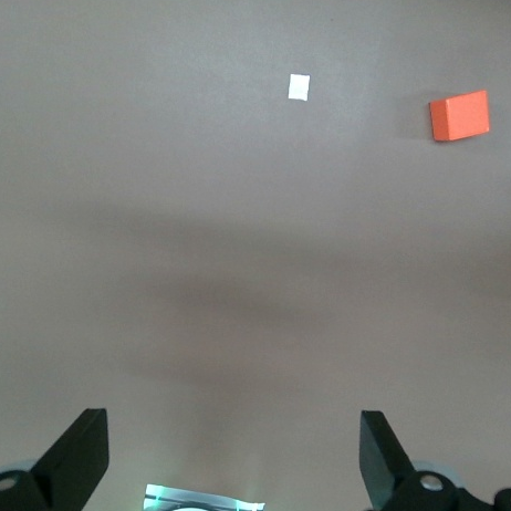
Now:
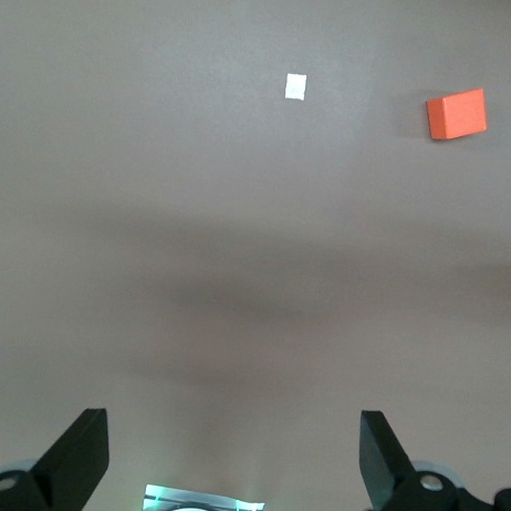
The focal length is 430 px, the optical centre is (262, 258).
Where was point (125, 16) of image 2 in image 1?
[128, 14]
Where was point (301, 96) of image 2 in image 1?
[304, 97]
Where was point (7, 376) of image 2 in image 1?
[7, 376]
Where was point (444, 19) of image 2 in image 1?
[447, 20]
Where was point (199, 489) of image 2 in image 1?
[199, 489]
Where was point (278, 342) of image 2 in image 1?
[279, 342]
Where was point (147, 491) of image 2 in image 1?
[148, 491]
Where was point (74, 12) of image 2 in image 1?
[77, 11]
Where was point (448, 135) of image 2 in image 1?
[451, 136]
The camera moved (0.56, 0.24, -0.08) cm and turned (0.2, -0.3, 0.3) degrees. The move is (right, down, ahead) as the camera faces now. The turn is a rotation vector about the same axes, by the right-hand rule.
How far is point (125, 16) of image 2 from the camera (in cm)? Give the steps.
Same point in image 1: (128, 14)
Lens distortion: small
Without the rotation = (128, 14) rotated by (-0.2, 0.3, -0.3) degrees = (129, 17)
Parallax in x = 129 - 125 = 4 px, too small to triangulate
Estimated depth ~ 50.5 cm
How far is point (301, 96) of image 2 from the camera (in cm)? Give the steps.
Same point in image 1: (304, 97)
Lens distortion: small
Without the rotation = (304, 97) rotated by (-0.2, 0.3, -0.3) degrees = (305, 98)
Parallax in x = 305 - 301 = 4 px, too small to triangulate
Estimated depth ~ 53.7 cm
